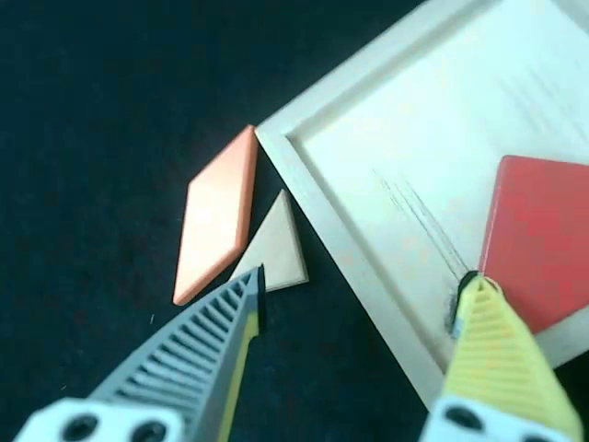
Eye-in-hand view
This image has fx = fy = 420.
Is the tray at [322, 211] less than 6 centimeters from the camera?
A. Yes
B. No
B.
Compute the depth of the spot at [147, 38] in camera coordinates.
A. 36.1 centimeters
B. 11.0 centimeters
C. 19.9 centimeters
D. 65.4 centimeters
C.
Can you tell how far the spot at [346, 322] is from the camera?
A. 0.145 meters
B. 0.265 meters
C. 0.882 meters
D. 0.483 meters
A.
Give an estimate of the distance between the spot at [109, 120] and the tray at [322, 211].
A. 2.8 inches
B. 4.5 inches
B.
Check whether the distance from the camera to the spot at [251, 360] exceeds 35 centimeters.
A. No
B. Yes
A.
